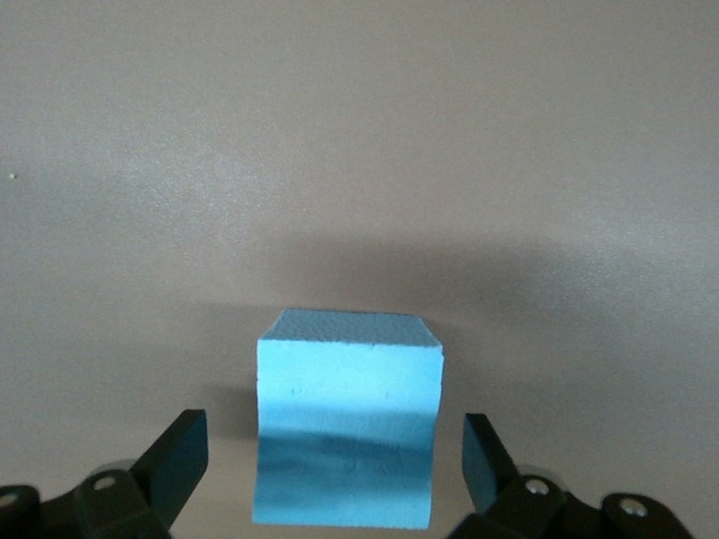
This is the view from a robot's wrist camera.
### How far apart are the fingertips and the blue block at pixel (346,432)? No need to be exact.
4 cm

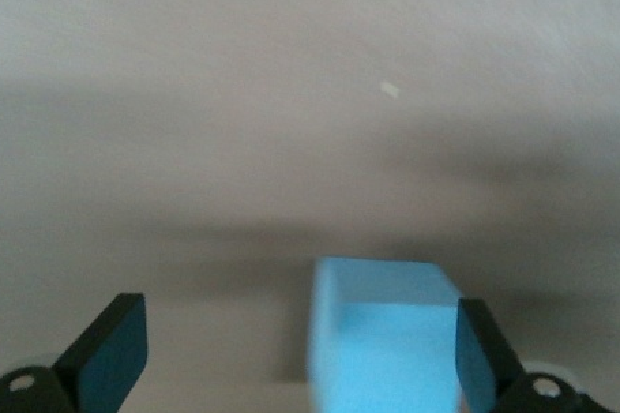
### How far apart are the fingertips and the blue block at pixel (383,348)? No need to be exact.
6 cm

